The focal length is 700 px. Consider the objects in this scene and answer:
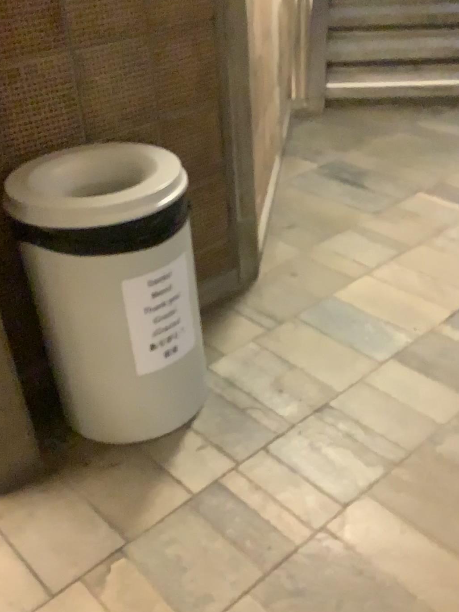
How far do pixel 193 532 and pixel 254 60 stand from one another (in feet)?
6.33

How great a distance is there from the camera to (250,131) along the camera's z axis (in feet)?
9.00

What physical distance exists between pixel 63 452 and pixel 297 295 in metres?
1.06

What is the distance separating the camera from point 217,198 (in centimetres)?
248

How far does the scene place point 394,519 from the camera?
66.9 inches

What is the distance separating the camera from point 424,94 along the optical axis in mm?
4481

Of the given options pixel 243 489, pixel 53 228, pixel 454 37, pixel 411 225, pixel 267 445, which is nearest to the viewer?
pixel 53 228

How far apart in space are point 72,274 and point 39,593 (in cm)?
74

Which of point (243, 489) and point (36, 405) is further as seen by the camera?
point (36, 405)

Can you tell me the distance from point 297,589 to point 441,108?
3.57 metres

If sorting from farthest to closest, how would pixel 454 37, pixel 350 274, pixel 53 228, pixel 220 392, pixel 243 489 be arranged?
pixel 454 37
pixel 350 274
pixel 220 392
pixel 243 489
pixel 53 228

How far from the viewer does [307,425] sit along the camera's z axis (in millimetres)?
2014

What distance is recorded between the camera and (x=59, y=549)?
1.70m

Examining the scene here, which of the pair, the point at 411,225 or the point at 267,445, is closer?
the point at 267,445

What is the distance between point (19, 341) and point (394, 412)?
110 cm

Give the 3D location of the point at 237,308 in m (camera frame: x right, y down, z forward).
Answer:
(0.03, 0.01, 2.57)

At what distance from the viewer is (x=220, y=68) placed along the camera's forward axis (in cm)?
228

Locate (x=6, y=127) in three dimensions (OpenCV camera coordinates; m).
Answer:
(-0.59, -0.47, 1.87)

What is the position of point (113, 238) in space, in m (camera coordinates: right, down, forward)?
(-0.28, -0.16, 1.67)

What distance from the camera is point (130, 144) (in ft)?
6.53

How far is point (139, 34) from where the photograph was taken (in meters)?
2.03

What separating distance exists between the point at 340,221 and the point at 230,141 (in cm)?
88

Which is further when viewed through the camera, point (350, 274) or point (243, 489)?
point (350, 274)
